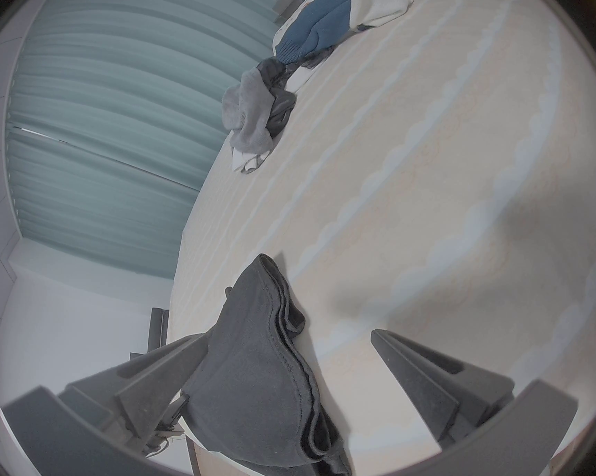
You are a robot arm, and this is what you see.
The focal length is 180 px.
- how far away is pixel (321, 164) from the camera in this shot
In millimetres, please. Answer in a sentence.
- The camera is separated from pixel (321, 164) by 196 millimetres.
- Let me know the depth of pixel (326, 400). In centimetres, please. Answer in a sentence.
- In camera coordinates, pixel (326, 400) has a depth of 10.4 centimetres.
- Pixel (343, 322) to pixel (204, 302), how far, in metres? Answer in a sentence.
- The straight-line distance between pixel (343, 322) and pixel (204, 302) is 0.371 metres.
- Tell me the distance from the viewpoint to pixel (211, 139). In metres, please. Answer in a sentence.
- Relative to the camera, pixel (211, 139) sits at a depth of 1.260 metres.
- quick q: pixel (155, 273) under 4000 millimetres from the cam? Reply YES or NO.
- YES.
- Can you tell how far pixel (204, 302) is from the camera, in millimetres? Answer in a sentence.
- The camera is separated from pixel (204, 302) by 376 millimetres.
